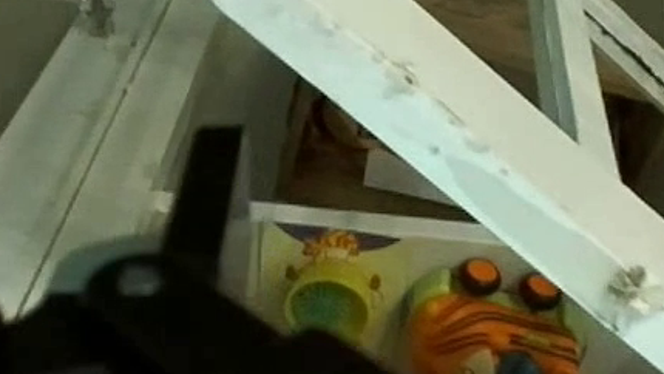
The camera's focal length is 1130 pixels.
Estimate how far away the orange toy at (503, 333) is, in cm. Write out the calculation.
Actual size ≈ 10.5 cm
Opposite edges: (408, 339), (570, 330)
Apparent size = √((570 − 408)² + (339 − 330)²) = 162 px
Distance = focal length × actual size ÷ apparent size = 1130 × 10.5 ÷ 162 = 73.2 cm
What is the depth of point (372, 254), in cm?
75.5
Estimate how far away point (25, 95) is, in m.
0.851
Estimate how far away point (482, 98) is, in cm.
41.9
